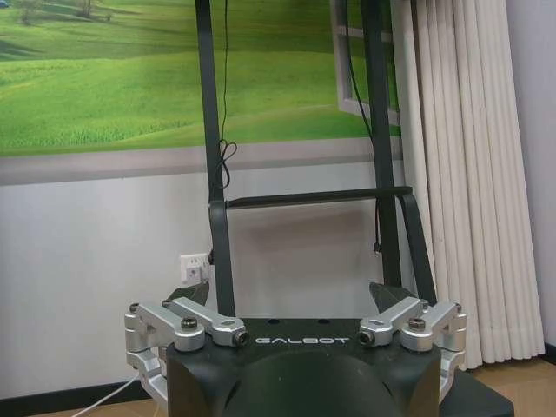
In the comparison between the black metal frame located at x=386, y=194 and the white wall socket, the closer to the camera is the black metal frame.
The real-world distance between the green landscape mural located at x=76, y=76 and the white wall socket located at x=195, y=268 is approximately 27.0 in.
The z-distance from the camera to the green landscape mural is 40.1 in.
